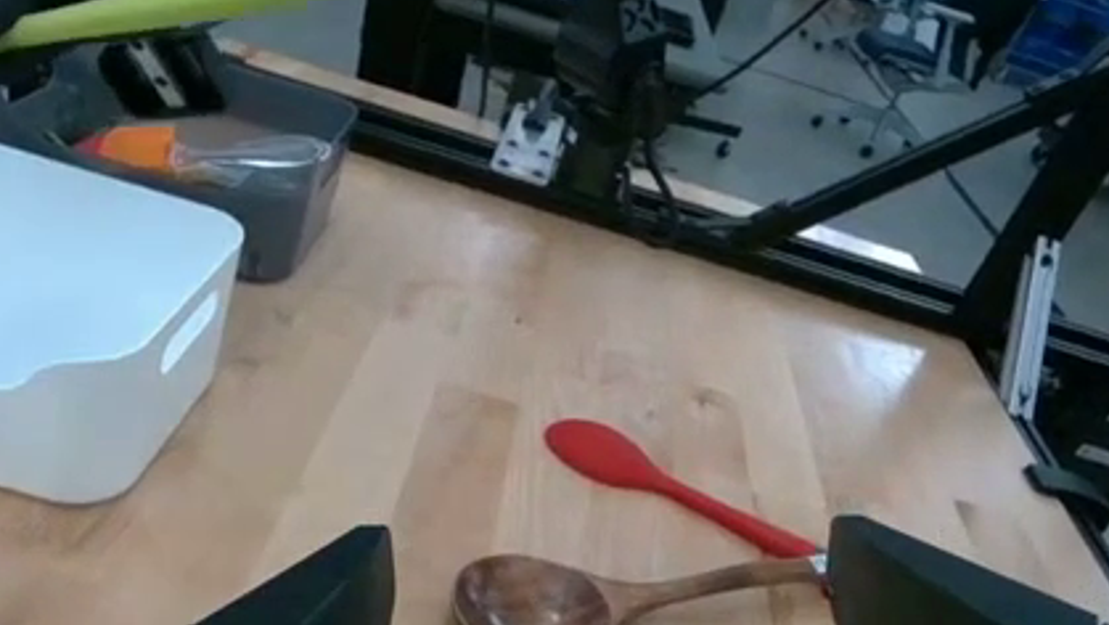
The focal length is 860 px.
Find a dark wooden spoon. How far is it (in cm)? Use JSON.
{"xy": [538, 613], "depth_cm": 34.2}
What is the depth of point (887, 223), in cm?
359.2
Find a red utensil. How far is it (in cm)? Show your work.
Pixel: (591, 446)
Opposite edges: (548, 427), (803, 555)
Apparent size = √((803 − 548)² + (555 − 427)²) = 285 px
Real size ≈ 15.0 cm
Distance from the camera = focal length × real size ÷ apparent size = 860 × 15.0 ÷ 285 = 45.3 cm
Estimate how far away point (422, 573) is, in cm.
37.2
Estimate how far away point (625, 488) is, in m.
0.456
